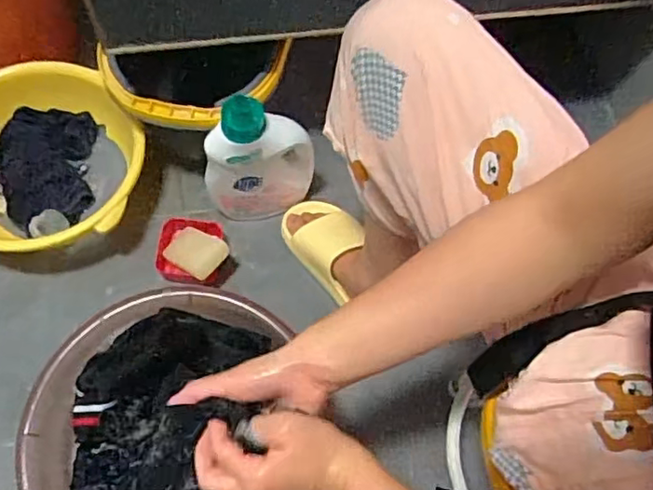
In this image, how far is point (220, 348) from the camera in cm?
73.2

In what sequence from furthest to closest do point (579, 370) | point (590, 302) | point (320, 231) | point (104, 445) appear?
1. point (320, 231)
2. point (104, 445)
3. point (590, 302)
4. point (579, 370)

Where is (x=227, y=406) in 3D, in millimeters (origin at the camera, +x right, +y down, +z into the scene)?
(-79, 130, 484)

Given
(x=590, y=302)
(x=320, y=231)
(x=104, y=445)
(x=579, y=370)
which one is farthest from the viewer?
(x=320, y=231)

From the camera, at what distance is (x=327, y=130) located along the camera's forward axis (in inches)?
25.05

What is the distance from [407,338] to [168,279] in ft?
1.59

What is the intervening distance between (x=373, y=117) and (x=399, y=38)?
6.7cm

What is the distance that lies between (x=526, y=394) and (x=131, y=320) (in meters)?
0.46

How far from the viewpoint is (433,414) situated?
2.498 ft

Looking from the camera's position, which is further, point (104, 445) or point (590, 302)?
point (104, 445)

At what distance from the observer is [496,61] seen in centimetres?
48.9

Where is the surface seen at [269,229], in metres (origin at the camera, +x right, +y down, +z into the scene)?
(-0.087, -0.024, 0.926)

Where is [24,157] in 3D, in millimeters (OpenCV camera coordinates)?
(-449, -130, 889)

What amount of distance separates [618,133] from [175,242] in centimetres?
61.8

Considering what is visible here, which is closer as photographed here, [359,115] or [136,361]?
[359,115]

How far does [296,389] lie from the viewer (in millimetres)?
481

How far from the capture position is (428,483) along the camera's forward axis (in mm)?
750

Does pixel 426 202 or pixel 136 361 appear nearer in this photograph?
pixel 426 202

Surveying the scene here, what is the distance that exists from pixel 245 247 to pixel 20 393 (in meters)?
0.37

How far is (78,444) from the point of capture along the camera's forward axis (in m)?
0.70

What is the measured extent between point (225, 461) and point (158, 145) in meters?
0.63

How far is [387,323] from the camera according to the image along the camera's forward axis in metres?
0.46

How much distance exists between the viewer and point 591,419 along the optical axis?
0.44m
